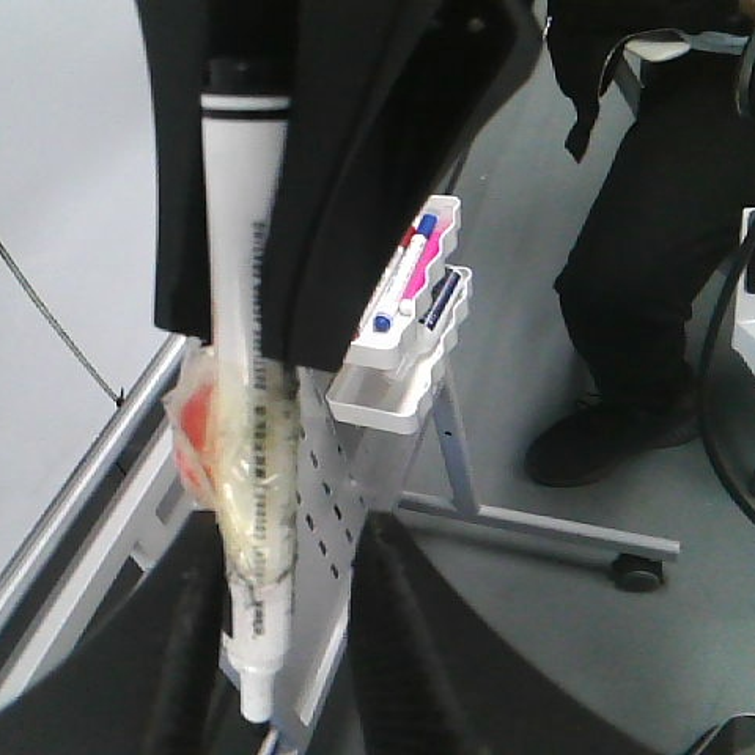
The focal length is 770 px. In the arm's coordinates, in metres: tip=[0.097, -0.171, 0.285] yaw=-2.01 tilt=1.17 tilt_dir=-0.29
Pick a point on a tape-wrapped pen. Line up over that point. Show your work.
Tape-wrapped pen: pixel (244, 206)
Spot straight below the gripper: (286, 566)
Error right in the image ≈ 0.014 m, after correcting for the viewing angle (in raw pixels, the point is left of the landing spot)
Error up in the image ≈ 0.008 m
Image right, in the arm's axes = (cos(yaw), sin(yaw)) = (cos(-2.01), sin(-2.01)) = (-0.425, -0.905)
Image up, in the arm's axes = (-sin(yaw), cos(yaw)) = (0.905, -0.425)
Move = error right · image right + error up · image up = 0.014 · (-0.425, -0.905) + 0.008 · (0.905, -0.425) = (0.001, -0.016) m
Target = tip + move = (0.097, -0.171) + (0.001, -0.016) = (0.098, -0.187) m
Length of the move = √(0.001² + (-0.016)²) = 0.016 m
Lined up already (within 0.02 m)? 0.016 < 0.02, so yes
